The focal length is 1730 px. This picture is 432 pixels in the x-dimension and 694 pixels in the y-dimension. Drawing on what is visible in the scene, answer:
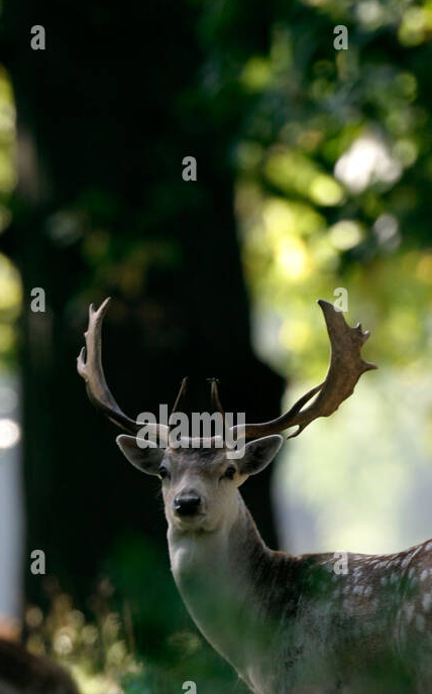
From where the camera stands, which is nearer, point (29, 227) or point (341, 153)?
point (341, 153)

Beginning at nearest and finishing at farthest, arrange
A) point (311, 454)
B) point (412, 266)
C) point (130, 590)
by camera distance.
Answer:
point (130, 590)
point (412, 266)
point (311, 454)

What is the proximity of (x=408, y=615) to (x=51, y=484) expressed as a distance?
6988mm

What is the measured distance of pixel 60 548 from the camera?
12.2 metres

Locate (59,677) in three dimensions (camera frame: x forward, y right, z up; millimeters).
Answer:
(7792, -717, -1508)

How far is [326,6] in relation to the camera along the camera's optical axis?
9.97 meters

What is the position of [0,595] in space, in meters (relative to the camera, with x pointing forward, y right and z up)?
(63.87, -8.05, -9.27)

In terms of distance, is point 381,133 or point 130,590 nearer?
point 130,590

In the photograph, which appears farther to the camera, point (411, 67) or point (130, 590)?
point (411, 67)

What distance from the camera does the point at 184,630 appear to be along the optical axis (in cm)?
570

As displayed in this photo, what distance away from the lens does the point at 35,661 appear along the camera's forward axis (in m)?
7.88

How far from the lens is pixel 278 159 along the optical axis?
51.5 ft

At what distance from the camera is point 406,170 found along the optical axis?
10.1 metres

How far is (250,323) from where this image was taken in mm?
12468

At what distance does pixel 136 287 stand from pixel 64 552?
195 centimetres

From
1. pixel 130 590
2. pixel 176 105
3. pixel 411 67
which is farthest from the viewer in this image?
pixel 176 105

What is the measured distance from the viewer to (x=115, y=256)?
11610 mm

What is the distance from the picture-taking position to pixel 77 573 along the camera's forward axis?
1203 cm

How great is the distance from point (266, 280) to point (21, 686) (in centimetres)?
1357

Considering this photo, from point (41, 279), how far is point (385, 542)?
66.8 metres

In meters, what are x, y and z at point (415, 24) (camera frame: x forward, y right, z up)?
(10.48, 1.19, 1.92)

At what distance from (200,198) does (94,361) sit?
5.57m

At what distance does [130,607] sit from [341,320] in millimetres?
1865
